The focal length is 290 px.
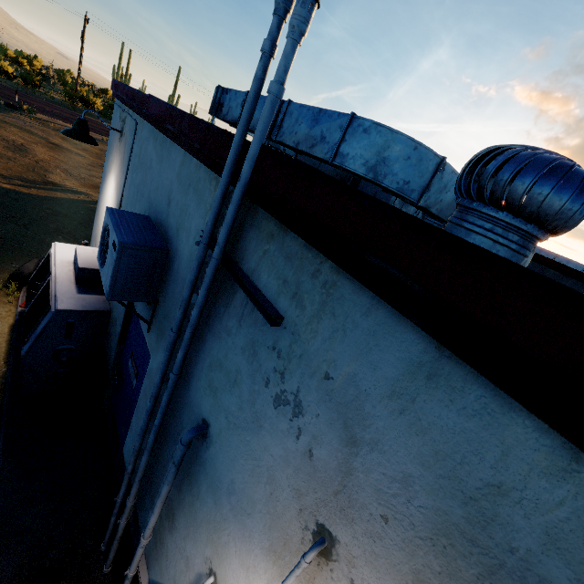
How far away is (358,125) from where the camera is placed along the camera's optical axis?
239 centimetres

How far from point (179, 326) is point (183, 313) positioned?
11cm

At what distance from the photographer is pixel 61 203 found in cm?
1048

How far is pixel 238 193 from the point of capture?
1.53 meters

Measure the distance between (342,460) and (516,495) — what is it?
1.73ft

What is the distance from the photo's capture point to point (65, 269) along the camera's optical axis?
447 centimetres

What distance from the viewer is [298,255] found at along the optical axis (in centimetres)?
132

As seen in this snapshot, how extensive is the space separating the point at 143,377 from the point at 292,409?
2438mm

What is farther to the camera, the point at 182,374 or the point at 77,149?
the point at 77,149

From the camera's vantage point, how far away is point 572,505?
62 cm

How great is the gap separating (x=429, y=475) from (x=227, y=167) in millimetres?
1638

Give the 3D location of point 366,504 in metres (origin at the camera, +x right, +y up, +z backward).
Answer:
(0.25, -0.71, -0.98)

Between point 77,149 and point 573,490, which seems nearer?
point 573,490

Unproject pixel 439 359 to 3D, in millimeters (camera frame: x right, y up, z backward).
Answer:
(426, -194, -844)

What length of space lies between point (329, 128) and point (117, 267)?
2164 mm

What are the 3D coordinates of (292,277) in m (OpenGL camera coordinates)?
(0.00, 0.07, -1.34)

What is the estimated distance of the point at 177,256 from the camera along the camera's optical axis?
2432 millimetres

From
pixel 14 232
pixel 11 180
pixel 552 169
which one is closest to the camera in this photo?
pixel 552 169

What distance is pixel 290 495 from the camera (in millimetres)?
1252

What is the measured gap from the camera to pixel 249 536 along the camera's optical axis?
1.44 meters

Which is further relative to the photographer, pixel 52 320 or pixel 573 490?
pixel 52 320

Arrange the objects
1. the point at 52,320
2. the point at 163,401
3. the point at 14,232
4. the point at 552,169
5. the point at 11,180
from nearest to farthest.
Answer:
the point at 552,169 → the point at 163,401 → the point at 52,320 → the point at 14,232 → the point at 11,180

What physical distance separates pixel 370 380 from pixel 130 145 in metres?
4.61
